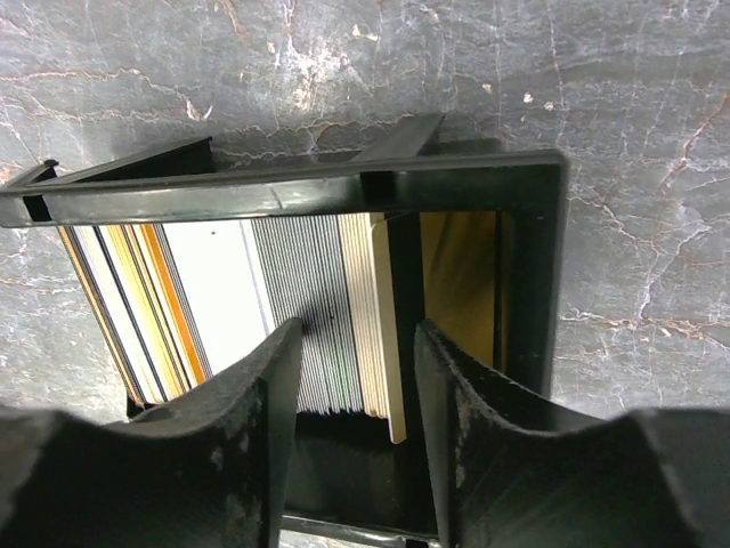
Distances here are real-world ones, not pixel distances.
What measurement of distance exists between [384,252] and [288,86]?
78mm

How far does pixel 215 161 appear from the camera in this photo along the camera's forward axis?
183mm

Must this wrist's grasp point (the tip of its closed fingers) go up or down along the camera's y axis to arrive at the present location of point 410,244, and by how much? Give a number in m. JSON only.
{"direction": "up", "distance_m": 0.027}

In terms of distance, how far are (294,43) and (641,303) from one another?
15.8 cm

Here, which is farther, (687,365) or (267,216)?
(687,365)

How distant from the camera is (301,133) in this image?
0.555 feet

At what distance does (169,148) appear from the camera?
0.547 feet

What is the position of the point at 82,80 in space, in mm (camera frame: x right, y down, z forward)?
(-115, -80, 182)

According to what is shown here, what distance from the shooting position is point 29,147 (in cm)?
20.3

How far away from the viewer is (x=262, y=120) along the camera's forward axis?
0.559 ft

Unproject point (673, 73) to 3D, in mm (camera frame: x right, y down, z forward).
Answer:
(93, -61, 133)

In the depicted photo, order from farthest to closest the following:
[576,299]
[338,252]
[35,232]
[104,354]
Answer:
[104,354] > [35,232] > [576,299] > [338,252]

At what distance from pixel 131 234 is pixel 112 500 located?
128 millimetres

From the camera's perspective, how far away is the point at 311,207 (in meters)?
0.101

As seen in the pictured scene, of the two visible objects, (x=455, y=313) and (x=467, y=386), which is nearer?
(x=467, y=386)

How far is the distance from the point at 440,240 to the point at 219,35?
4.37 inches

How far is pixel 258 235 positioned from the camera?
13.7 cm

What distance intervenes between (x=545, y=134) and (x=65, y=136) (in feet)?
0.652

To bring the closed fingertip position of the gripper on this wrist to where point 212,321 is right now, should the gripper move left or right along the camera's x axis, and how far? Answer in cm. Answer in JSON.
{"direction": "left", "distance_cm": 5.1}

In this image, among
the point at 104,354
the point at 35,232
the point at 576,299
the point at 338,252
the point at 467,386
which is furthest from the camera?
the point at 104,354

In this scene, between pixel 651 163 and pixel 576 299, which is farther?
pixel 576 299

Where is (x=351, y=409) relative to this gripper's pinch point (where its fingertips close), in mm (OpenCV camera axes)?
(-2, 31, 14)

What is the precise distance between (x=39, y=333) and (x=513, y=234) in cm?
28.1

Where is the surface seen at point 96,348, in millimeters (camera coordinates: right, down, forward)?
(-153, 42, 254)

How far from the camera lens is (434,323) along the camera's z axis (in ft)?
0.428

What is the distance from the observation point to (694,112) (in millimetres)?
136

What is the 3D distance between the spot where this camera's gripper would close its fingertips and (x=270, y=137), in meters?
0.082
